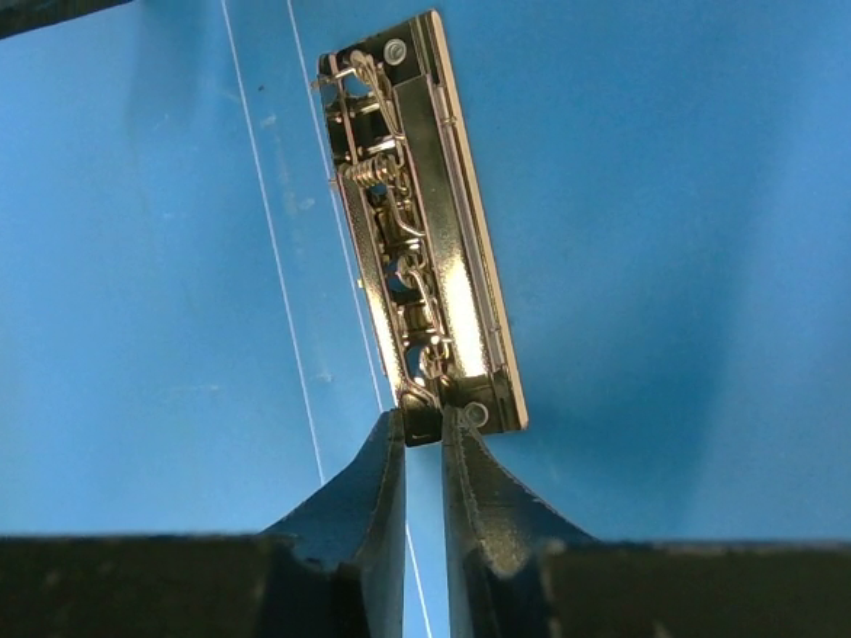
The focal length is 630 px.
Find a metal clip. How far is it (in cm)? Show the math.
Pixel: (387, 86)
Edges: (356, 246), (483, 218)
Size in the image = √((483 - 356)² + (246 - 218)²) = 130 px
Actual size ≈ 3.3 cm
Depth = focal length × actual size / size in the image = 630 × 3.3 / 130 = 16.0 cm
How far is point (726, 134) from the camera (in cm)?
12.7
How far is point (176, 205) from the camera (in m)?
0.178
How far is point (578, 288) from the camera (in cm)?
14.1
